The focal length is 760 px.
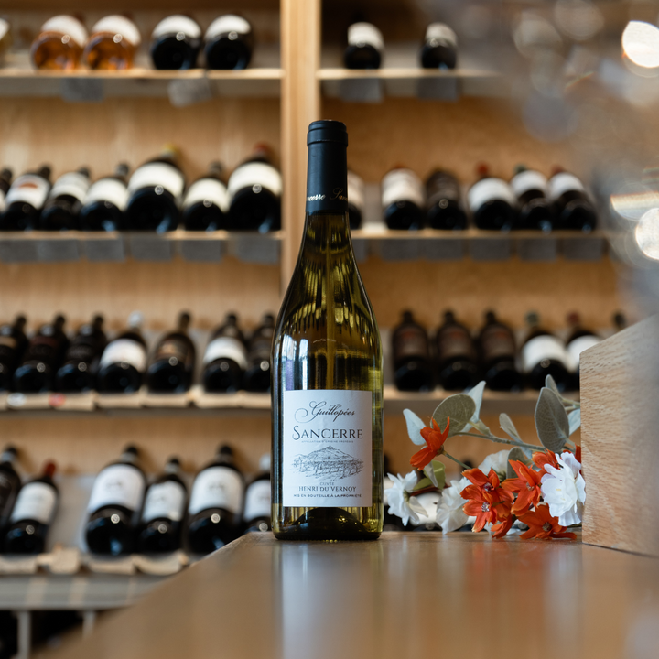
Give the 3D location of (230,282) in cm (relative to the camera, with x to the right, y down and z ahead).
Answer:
(-26, -12, 197)

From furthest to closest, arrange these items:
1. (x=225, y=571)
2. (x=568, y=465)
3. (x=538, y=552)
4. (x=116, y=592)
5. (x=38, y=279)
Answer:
(x=38, y=279) → (x=116, y=592) → (x=568, y=465) → (x=538, y=552) → (x=225, y=571)

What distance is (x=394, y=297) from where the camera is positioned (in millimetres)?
1967

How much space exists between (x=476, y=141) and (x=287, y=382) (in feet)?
5.20

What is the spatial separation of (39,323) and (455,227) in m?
1.10

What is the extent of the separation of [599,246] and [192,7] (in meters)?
1.17

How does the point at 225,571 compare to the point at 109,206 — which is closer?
the point at 225,571

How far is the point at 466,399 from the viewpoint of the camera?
19.4 inches

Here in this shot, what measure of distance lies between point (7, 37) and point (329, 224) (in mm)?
1679

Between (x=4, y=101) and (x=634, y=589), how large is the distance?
218cm

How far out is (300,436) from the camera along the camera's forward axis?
1.67 ft

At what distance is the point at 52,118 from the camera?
2025 mm

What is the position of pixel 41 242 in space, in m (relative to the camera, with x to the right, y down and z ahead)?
(-0.67, -0.20, 1.78)

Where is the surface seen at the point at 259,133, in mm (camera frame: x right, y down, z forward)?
(-183, -512, 1988)

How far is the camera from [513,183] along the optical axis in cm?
183

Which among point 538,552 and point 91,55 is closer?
point 538,552

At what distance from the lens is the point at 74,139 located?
202 cm

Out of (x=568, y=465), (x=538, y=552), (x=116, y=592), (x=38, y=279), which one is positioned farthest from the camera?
(x=38, y=279)

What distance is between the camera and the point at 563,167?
6.18 feet

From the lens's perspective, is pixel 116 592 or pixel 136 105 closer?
pixel 116 592

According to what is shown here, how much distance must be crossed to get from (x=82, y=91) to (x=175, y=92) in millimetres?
216

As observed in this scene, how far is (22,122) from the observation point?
6.65 ft

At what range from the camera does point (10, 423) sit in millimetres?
1969
